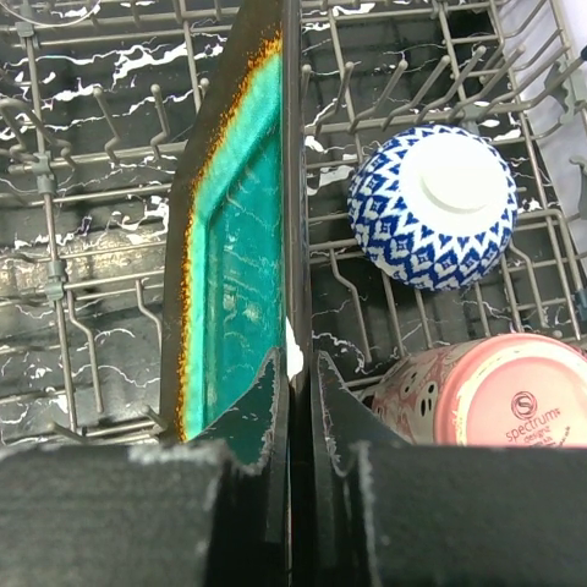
> Which side edge of the image, right or left, would the pink cup reach first if pushed sideways along the shortest route out?
1) left 2) right
2
> With columns numbered from the right edge, is the column shift that would bring the pink cup to the centre negative or positive?
1) negative 2) positive
2
